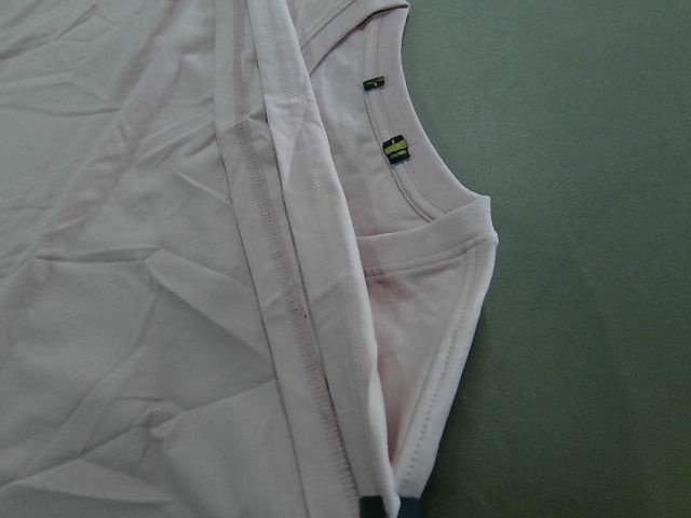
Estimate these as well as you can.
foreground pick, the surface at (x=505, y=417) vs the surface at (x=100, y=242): The surface at (x=505, y=417)
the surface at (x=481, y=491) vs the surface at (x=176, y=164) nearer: The surface at (x=481, y=491)
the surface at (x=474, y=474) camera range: 20.5 centimetres
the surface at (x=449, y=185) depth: 25.4 centimetres
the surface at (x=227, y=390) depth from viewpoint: 23.4 centimetres
